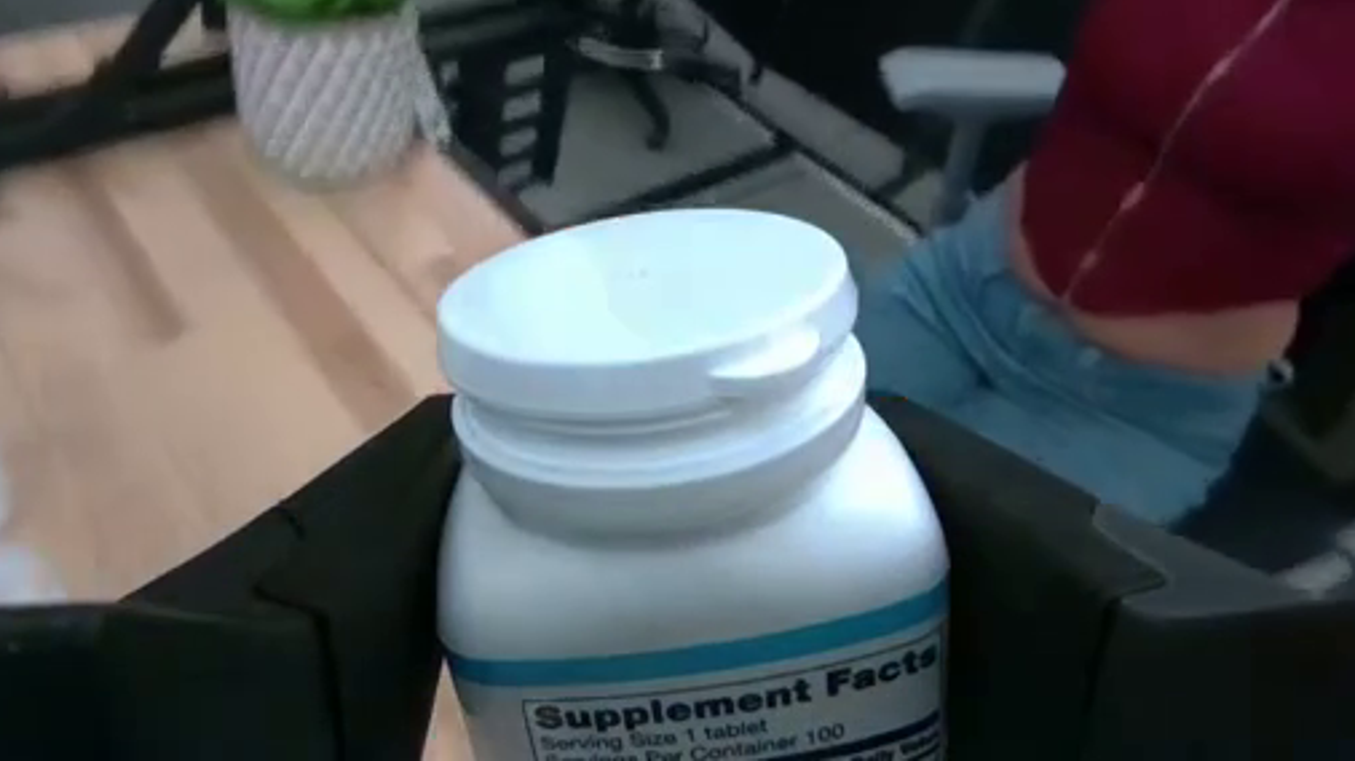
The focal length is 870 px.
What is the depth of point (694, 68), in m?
2.870
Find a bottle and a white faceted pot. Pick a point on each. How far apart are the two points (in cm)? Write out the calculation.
Bottle: at (692, 547), depth ≈ 7.4 cm
White faceted pot: at (330, 79), depth ≈ 61.0 cm
Difference in the image plane ≈ 24.8 cm
Depth difference = 61.0 − 7.4 = 53.6 cm
Straight-line distance = √(difference in the image plane² + depth difference²) = √(24.8² + 53.6²) = 59.1 cm
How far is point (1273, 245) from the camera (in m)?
0.619
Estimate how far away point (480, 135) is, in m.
0.895
